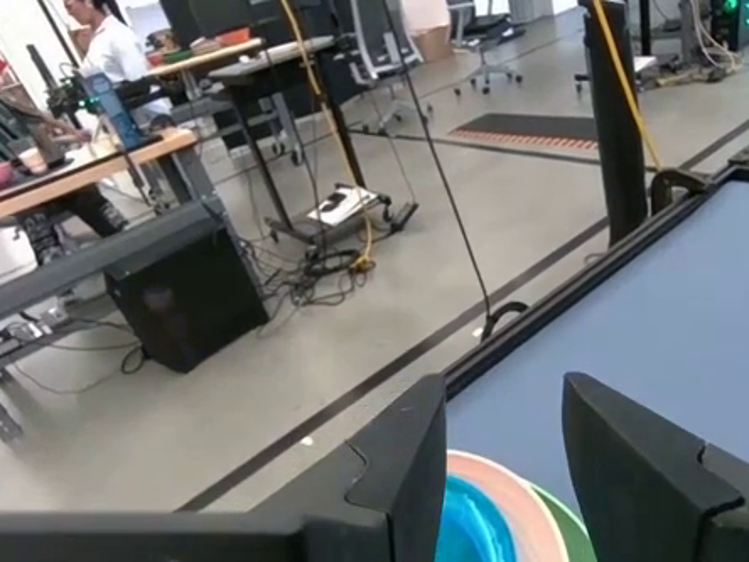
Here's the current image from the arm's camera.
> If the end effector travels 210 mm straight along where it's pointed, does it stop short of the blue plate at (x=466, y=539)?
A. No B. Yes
A.
